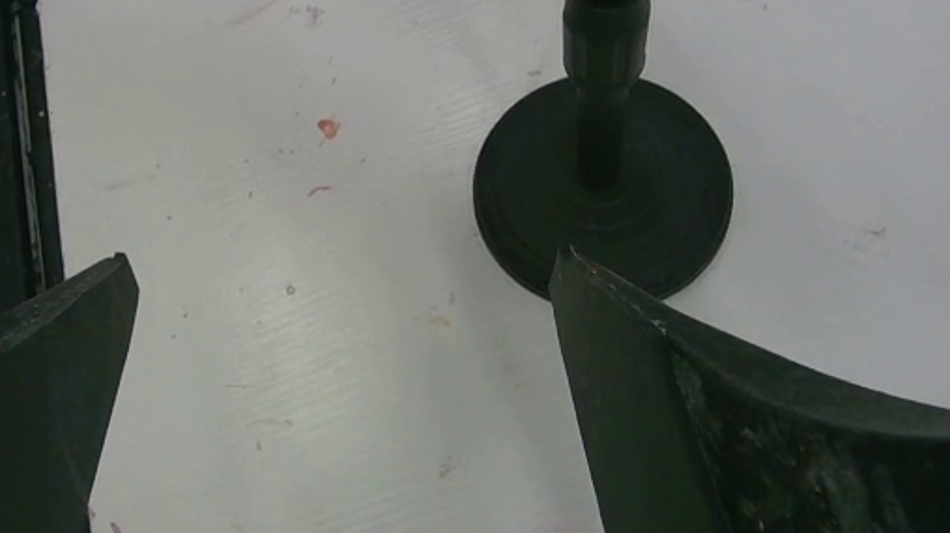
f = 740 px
[INFO] tool tip to the stand seen at (601, 165): 17.4 centimeters
